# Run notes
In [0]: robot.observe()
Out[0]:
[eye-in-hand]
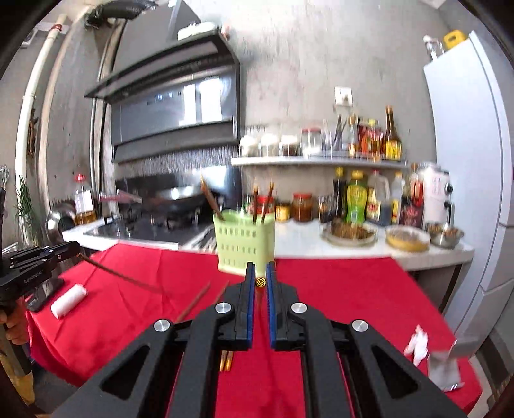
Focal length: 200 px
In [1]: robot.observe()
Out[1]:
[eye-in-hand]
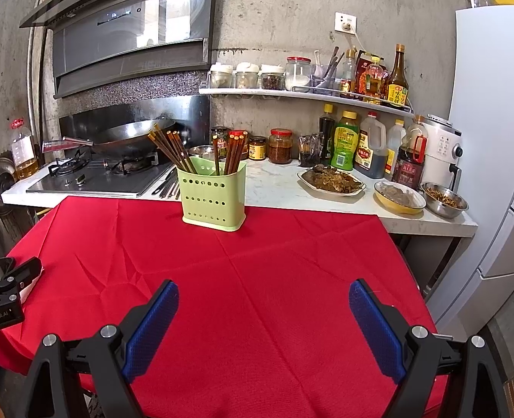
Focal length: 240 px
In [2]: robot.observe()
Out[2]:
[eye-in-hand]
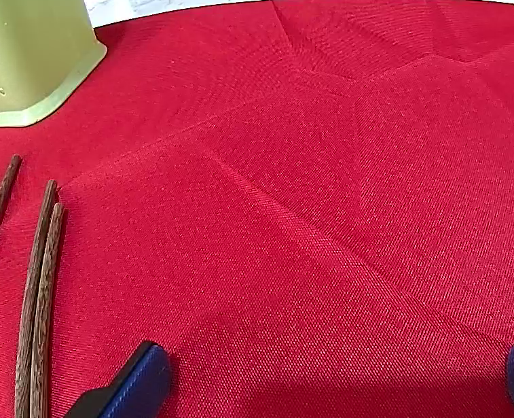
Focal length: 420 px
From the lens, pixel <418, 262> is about 127mm away.
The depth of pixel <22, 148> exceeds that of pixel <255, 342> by 89mm.
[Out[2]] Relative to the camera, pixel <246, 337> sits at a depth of 122mm.
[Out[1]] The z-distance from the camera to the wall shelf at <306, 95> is 734mm.
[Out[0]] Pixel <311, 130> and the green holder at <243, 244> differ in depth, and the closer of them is the green holder at <243, 244>.
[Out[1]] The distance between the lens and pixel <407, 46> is 662mm.
